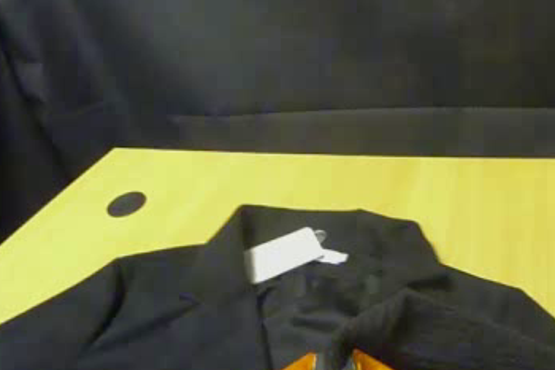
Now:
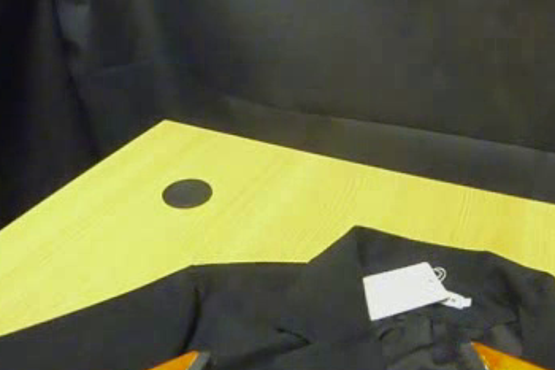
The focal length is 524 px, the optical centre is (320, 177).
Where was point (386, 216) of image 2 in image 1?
[285, 193]
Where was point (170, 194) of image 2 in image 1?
[113, 207]
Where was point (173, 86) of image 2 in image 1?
[130, 116]
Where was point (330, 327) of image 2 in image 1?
[215, 292]
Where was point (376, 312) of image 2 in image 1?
[260, 275]
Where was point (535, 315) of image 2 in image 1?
[394, 260]
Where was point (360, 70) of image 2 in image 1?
[275, 70]
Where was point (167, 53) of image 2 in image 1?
[118, 89]
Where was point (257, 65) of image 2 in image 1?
[190, 84]
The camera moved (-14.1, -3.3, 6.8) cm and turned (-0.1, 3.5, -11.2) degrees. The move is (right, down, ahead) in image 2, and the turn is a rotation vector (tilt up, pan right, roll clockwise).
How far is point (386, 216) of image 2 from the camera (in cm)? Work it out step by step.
In image 1: (285, 193)
Lens distortion: too large to triangulate
Depth by eye ≈ 51.1 cm
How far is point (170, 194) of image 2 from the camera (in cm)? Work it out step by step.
In image 1: (113, 207)
Lens distortion: too large to triangulate
Depth by eye ≈ 53.1 cm
